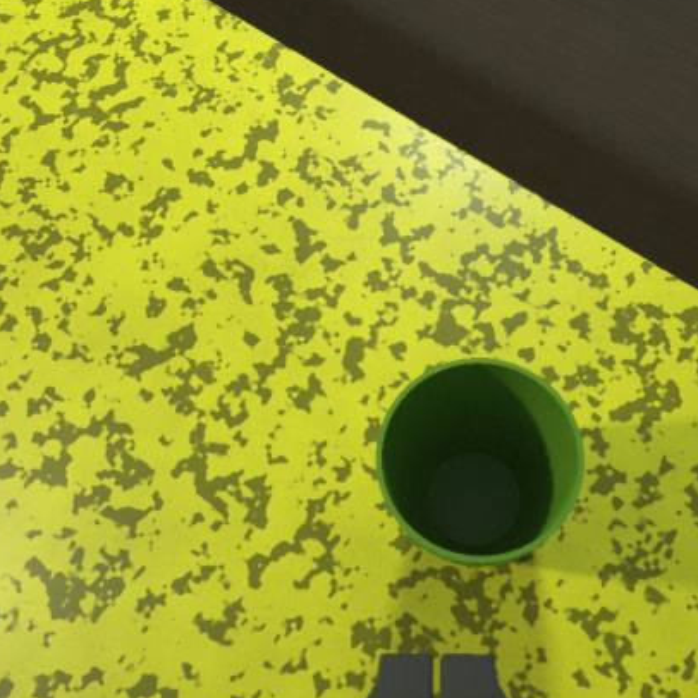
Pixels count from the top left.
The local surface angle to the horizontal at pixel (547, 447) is 84°.
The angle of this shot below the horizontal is 68°.
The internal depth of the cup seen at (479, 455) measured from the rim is 2.9 inches.
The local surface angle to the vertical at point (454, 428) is 12°.
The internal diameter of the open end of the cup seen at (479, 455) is 2.1 inches.
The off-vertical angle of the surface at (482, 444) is 18°.
